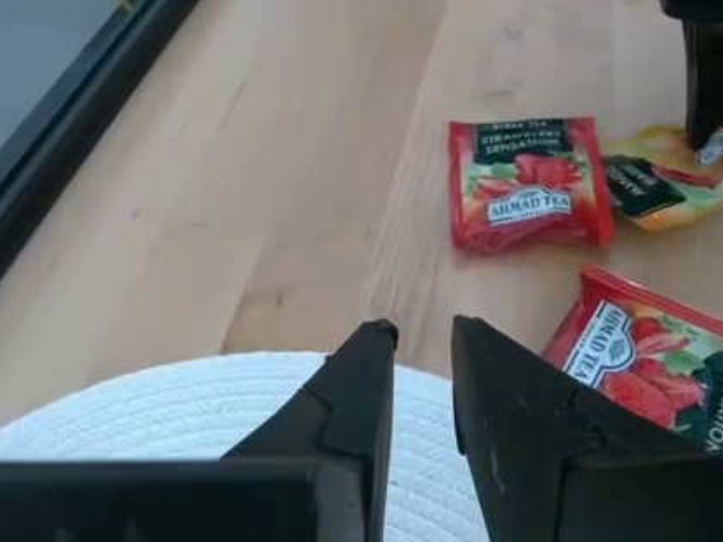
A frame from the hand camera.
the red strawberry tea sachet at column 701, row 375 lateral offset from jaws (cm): 10 to the right
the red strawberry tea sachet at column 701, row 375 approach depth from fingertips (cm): 6
